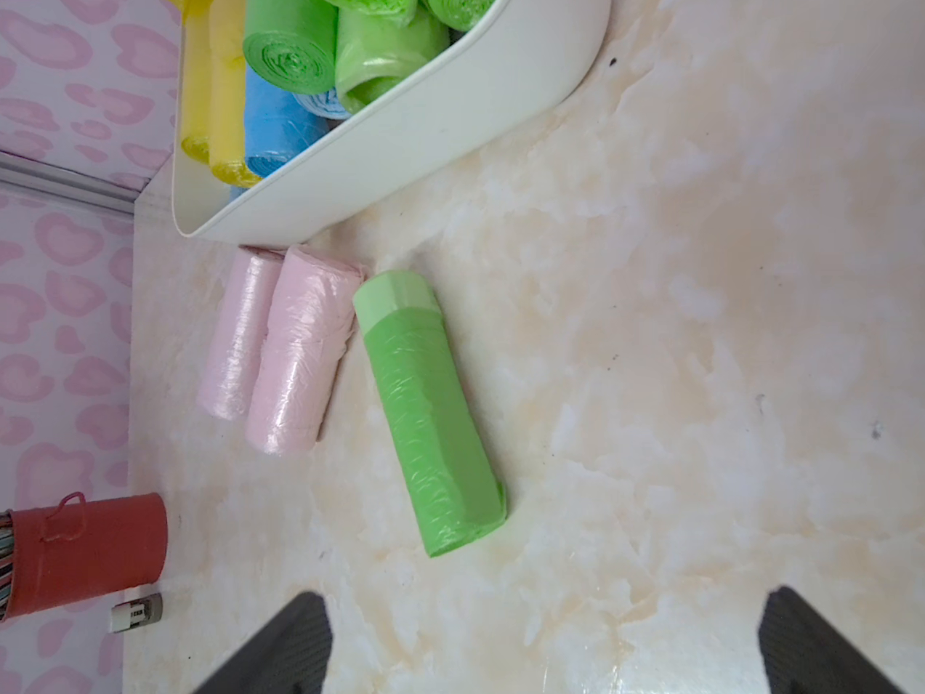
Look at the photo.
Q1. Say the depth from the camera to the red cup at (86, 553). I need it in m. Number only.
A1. 0.473

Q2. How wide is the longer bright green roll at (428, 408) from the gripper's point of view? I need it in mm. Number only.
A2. 43

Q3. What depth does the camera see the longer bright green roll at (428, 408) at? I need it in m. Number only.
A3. 0.258

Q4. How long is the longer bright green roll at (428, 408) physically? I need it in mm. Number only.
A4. 147

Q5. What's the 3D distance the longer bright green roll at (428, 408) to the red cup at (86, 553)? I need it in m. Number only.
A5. 0.463

